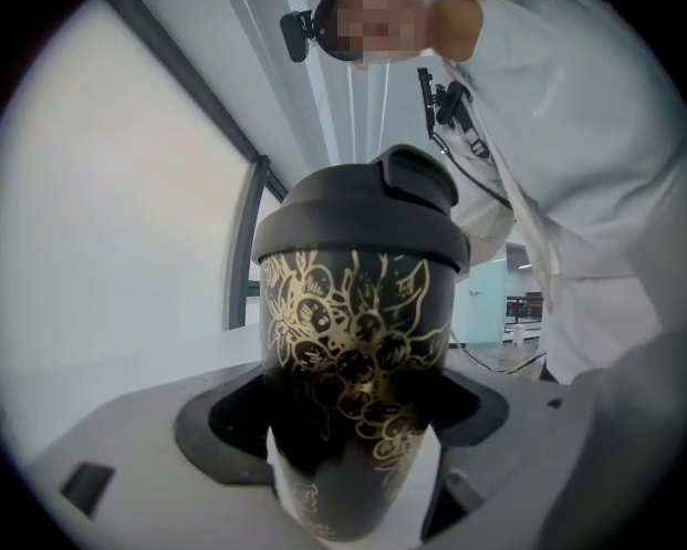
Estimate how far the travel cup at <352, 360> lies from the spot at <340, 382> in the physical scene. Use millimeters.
Somewhere around 13 mm.

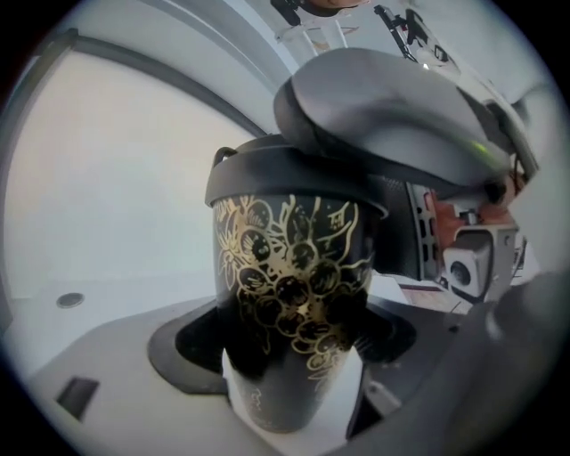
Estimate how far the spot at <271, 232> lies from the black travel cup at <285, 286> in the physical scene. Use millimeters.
Somewhere around 28 mm.

